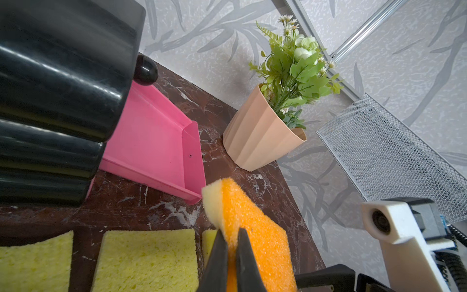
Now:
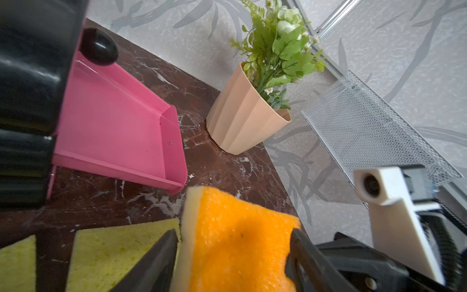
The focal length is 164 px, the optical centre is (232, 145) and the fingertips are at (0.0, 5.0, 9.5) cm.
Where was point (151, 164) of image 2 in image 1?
[173, 174]
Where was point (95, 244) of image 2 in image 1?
[120, 245]
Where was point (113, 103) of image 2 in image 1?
[145, 117]
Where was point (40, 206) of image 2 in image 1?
[78, 205]
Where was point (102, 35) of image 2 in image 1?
[147, 60]
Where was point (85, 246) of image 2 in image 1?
[112, 246]
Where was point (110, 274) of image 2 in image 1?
[131, 277]
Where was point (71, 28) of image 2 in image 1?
[131, 57]
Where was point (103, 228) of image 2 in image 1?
[128, 232]
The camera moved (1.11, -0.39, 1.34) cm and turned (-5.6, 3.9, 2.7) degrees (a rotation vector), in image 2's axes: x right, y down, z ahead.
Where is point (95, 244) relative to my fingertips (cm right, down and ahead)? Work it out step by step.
Match in image 1: (120, 245)
Lens distortion: small
With the camera's turn undone = (120, 245) rotated by (5.6, -3.9, -2.7) degrees = (114, 234)
Parallax in x = 114 - 95 = 19 px
Pixels from centre = 114 - 232 = -118 px
Depth = (focal length * move right - pixels from centre * move ahead) / parallax = (164 * 1.11 - (-118) * 1.34) / 19 = (182.04 - (-158.12)) / 19 = 340.16 / 19 = 17.9 cm
Right of the camera ≈ -15.0 cm
Down from the camera ≈ 10.1 cm
Offset = (right, down, depth) - fingertips = (-15.0, 10.1, 17.9) - (0.0, 5.0, 9.5) = (-15.0, 5.1, 8.4) cm
Would closing now pinch that exact spot? no
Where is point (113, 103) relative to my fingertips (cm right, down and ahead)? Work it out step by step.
Match in image 1: (145, 117)
Lens distortion: small
With the camera's turn undone = (145, 117) rotated by (5.6, -3.9, -2.7) degrees = (126, 103)
Parallax in x = 126 - 113 = 13 px
Pixels from centre = 126 - 232 = -106 px
Depth = (focal length * move right - pixels from centre * move ahead) / parallax = (164 * 1.11 - (-106) * 1.34) / 13 = (182.04 - (-142.04)) / 13 = 324.08 / 13 = 24.9 cm
Right of the camera ≈ -18.0 cm
Down from the camera ≈ -6.0 cm
Offset = (right, down, depth) - fingertips = (-18.0, -6.0, 24.9) - (0.0, 5.0, 9.5) = (-18.0, -11.0, 15.4) cm
Would closing now pinch that exact spot? no
